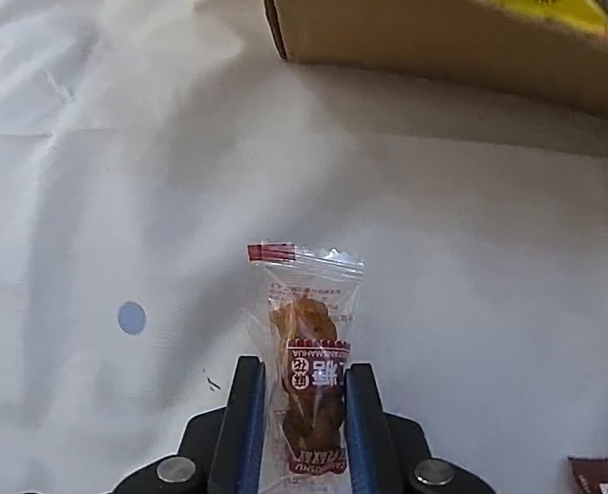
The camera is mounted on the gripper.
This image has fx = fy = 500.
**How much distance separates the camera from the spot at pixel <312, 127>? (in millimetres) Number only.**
167

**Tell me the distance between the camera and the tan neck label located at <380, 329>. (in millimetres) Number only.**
not found

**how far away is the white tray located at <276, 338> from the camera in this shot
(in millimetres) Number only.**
can't see any white tray

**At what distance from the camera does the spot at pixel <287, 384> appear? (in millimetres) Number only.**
114

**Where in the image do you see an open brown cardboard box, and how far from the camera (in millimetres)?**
<460, 50>, 129 millimetres

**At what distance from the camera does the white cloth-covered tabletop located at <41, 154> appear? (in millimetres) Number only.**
156

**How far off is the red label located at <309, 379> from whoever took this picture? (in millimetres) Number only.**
114

